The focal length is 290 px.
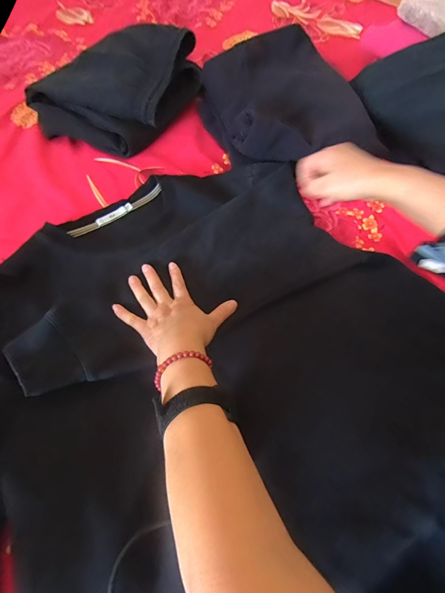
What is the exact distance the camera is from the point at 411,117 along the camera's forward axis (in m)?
0.551

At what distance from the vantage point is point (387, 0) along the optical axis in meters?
0.958

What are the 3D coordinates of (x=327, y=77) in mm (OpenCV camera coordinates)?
(219, -454, 606)

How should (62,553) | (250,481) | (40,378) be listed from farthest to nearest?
(40,378) > (62,553) > (250,481)

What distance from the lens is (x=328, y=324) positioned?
1.268 feet

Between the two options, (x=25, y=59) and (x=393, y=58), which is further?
(x=25, y=59)

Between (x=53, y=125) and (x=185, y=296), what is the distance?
0.472m

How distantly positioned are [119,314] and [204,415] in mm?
228

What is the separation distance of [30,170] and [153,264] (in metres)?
0.321

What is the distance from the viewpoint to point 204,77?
0.586 metres

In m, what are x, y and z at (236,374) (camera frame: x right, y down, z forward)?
(0.017, 0.095, 0.355)

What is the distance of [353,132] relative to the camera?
0.574 meters

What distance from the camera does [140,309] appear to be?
0.413 metres

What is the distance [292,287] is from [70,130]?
1.744ft

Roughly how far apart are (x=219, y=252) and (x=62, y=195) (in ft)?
0.998

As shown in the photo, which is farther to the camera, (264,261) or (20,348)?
(264,261)

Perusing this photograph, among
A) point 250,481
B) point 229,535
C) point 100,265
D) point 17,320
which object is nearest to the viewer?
point 229,535

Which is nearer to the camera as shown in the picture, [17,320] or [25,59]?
[17,320]

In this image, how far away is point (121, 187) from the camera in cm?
53.4

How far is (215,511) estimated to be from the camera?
17.2cm

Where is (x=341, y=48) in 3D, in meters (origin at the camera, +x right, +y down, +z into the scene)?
(0.333, -0.697, 0.819)

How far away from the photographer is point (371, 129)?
0.571 m

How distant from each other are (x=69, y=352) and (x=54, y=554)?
190mm
